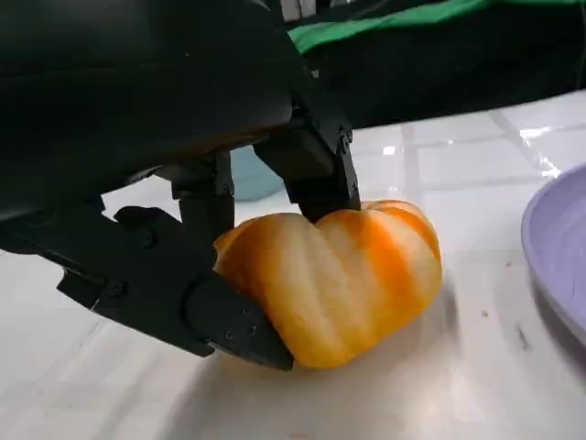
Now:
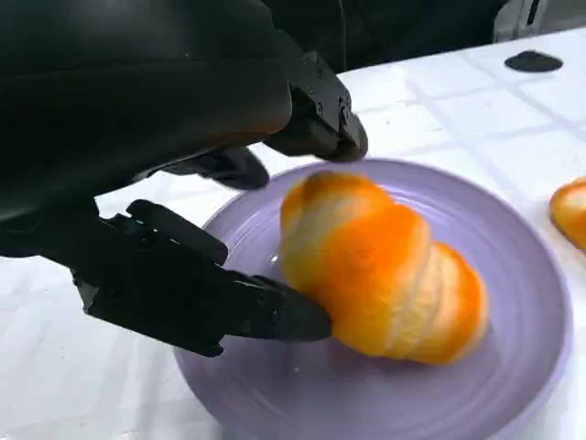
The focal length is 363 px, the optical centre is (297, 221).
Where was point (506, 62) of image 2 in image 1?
out of view
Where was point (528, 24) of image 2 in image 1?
out of view
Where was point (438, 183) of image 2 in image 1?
out of view
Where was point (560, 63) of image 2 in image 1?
out of view
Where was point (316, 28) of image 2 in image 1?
[552, 55]
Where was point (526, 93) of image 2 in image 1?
out of view
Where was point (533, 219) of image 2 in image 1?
out of view
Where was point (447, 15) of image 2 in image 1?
out of view
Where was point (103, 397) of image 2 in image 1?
[426, 410]
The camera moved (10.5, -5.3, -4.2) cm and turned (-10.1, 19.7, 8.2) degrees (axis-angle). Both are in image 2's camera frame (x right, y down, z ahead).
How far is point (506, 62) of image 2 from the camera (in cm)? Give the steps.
Match in image 1: out of view, so can't triangulate
Depth: about 41.2 cm
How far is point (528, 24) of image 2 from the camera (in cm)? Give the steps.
Match in image 1: out of view, so can't triangulate
Depth: about 61.2 cm
